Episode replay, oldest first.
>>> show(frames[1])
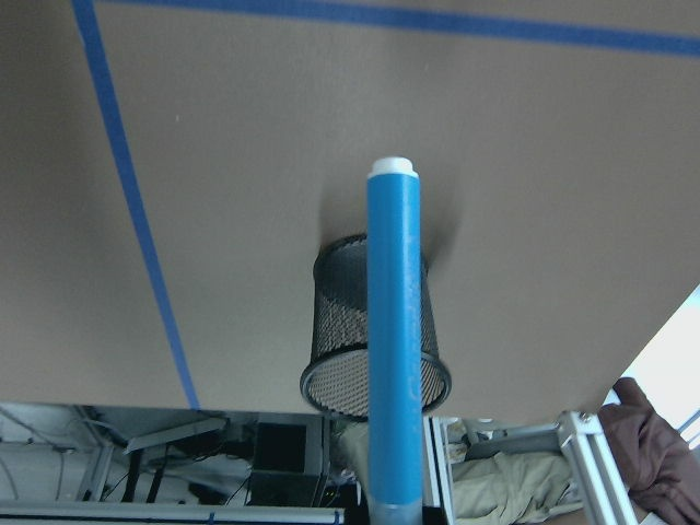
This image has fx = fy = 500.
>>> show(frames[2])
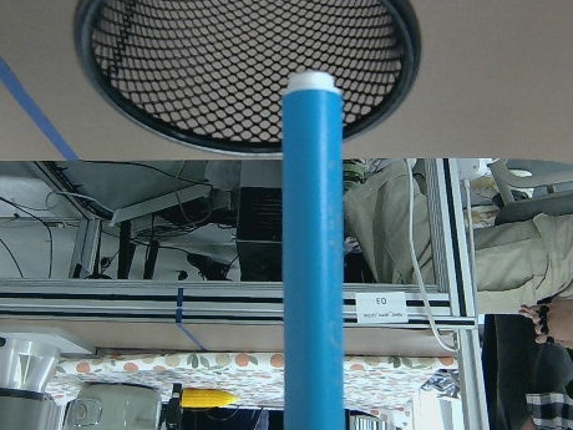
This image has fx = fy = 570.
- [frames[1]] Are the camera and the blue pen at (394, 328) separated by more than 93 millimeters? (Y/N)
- Y
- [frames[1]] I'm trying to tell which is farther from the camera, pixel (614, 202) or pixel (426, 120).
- Pixel (614, 202)
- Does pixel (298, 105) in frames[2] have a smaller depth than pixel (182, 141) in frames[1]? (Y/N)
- Y
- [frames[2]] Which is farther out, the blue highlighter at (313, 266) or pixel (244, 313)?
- Pixel (244, 313)
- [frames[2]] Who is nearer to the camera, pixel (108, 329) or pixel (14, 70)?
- Pixel (14, 70)
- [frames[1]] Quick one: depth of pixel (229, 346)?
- 474 millimeters
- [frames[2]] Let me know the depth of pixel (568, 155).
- 517 millimeters
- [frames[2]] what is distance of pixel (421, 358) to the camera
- 977 millimeters
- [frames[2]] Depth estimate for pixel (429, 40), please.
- 359 millimeters
